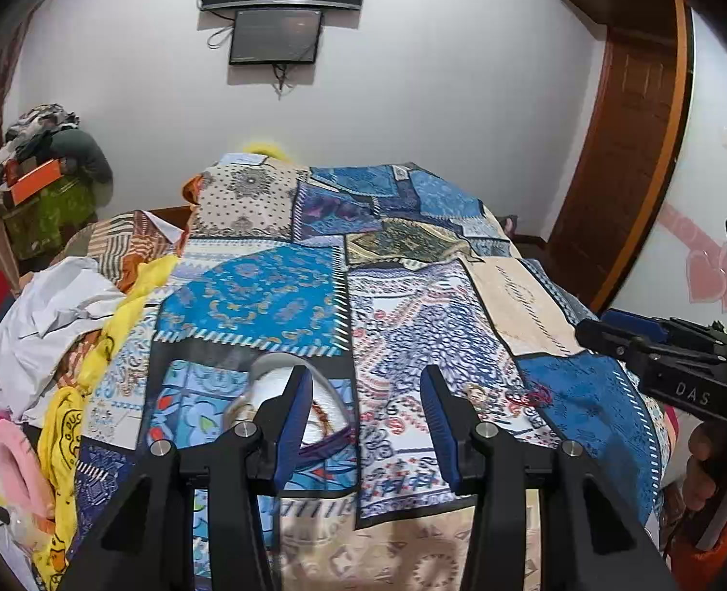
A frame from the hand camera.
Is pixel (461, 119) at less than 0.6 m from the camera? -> No
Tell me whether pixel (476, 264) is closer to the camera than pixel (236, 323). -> No
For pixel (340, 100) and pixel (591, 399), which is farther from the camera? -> pixel (340, 100)
